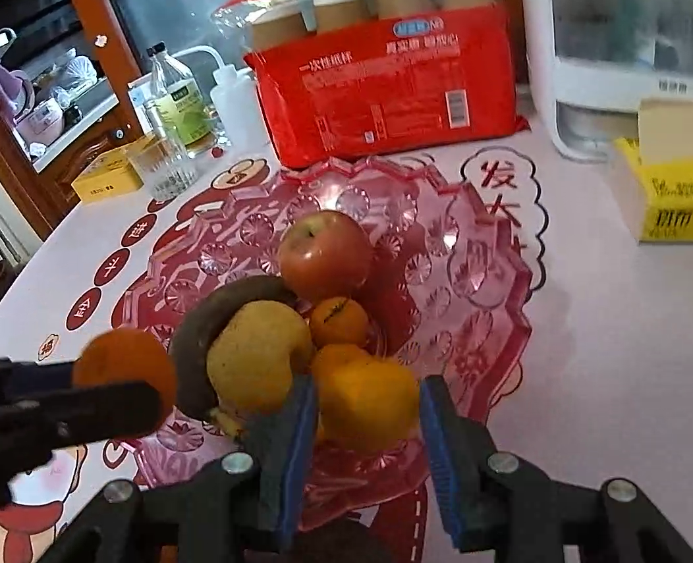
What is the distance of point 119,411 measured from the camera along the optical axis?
113 millimetres

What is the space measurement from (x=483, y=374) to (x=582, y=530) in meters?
0.11

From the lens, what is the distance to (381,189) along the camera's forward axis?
30.7 cm

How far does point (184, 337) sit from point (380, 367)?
176mm

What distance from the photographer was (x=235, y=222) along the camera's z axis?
330 mm

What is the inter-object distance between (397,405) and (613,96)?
1.102ft

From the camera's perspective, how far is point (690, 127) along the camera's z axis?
22.7cm

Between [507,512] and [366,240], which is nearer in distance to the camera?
[507,512]

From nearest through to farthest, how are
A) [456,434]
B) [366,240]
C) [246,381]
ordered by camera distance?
[456,434], [246,381], [366,240]

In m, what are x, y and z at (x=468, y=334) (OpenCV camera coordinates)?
(0.067, 0.030, 0.213)

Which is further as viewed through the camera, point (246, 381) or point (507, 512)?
point (246, 381)

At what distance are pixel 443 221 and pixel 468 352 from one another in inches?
4.15

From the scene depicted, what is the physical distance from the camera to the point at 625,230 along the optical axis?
28.0 centimetres

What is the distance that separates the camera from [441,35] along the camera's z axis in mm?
336

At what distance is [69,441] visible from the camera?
0.10m

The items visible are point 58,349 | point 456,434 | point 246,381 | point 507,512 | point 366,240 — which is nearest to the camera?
point 507,512

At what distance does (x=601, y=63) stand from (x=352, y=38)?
0.776 ft

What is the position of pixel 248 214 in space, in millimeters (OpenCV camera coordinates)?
(-84, -57, 333)

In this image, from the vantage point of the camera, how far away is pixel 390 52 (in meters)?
0.35

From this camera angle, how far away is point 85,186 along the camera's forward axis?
610 mm

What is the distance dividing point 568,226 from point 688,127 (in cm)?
14.8

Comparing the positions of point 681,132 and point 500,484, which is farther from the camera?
point 681,132

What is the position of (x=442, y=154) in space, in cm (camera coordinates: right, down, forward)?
(10.4, -13.9, 41.6)
